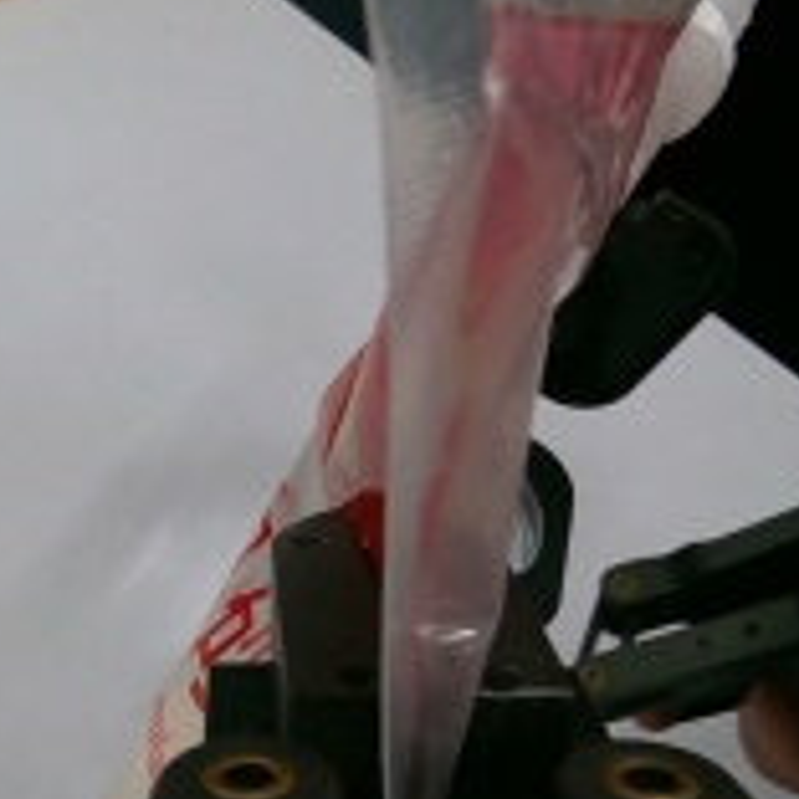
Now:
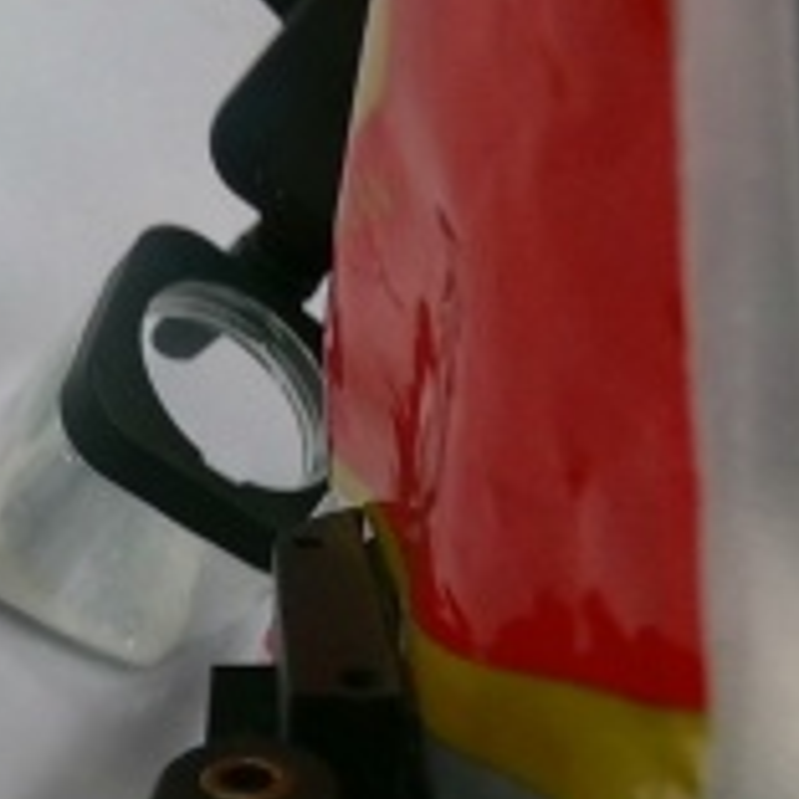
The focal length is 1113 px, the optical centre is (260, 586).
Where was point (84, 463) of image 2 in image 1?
hidden
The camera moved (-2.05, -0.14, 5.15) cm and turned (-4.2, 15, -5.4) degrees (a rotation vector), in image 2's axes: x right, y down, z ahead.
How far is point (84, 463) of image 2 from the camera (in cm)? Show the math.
Match in image 1: hidden, so can't triangulate
Depth ≈ 24.2 cm
